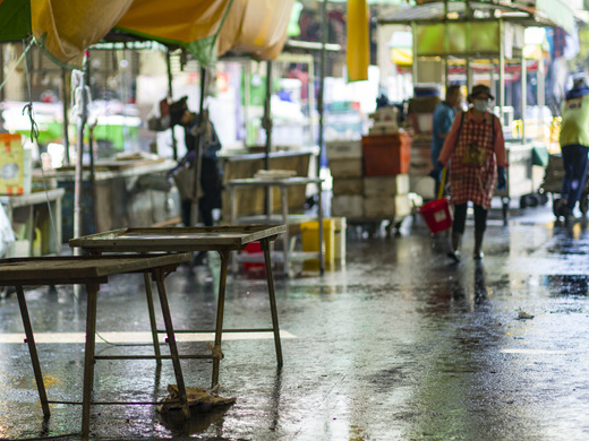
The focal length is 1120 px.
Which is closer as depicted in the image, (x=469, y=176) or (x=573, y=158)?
(x=469, y=176)

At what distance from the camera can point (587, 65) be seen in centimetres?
4168

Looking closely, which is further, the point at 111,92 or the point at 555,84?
the point at 555,84

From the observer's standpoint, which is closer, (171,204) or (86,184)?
(86,184)

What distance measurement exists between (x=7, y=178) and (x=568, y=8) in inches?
541

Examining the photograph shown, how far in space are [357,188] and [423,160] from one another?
7.36 feet

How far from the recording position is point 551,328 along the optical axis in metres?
8.78

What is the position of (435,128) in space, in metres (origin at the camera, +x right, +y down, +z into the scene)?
(2.02, -1.33, 16.26)

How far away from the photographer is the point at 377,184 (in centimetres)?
1621

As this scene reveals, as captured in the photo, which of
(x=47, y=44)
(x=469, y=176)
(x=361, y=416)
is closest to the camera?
(x=361, y=416)

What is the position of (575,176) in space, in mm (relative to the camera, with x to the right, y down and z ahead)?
(4105, -640, 16718)

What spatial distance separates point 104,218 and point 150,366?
6.17 metres

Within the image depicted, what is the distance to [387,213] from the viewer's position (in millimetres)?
16205

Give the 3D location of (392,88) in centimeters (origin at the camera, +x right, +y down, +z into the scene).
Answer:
(297, -402, 3441)

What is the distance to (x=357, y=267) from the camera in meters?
13.0

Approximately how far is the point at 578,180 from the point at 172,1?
8.49 m

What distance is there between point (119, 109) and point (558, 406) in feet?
63.8

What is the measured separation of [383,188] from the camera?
16182 millimetres

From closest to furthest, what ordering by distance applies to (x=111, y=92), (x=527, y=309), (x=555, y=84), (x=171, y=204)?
1. (x=527, y=309)
2. (x=171, y=204)
3. (x=111, y=92)
4. (x=555, y=84)

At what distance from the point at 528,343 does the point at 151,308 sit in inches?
109

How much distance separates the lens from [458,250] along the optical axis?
13.6m

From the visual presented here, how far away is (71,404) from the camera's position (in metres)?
6.04

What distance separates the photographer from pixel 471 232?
1703 centimetres
